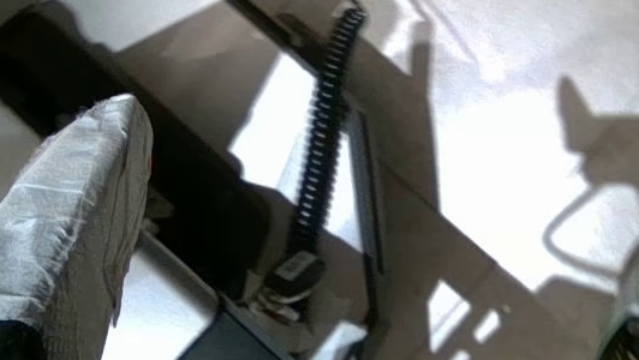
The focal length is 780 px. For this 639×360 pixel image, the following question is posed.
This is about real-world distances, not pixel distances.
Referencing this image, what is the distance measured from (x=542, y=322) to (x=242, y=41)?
1.317ft

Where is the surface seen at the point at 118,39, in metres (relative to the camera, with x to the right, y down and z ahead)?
(-0.145, -0.103, 0.573)

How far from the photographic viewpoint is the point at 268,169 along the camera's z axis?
0.547 m

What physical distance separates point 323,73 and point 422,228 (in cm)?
28.1

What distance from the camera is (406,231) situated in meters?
0.773

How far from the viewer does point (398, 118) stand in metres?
0.773

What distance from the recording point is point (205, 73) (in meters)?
0.558

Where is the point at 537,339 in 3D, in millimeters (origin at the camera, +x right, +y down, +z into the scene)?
(211, 153, 737)

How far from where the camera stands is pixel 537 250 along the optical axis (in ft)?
2.407

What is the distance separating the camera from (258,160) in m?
0.548

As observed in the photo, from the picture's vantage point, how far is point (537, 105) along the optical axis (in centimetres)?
72.9

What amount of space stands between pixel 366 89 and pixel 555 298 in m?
0.276

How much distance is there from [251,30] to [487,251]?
0.338m

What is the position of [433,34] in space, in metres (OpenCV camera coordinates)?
(0.114, -0.145, 0.759)

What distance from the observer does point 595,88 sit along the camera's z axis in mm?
712

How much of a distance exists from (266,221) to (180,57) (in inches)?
5.29

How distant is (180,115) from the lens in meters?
0.562
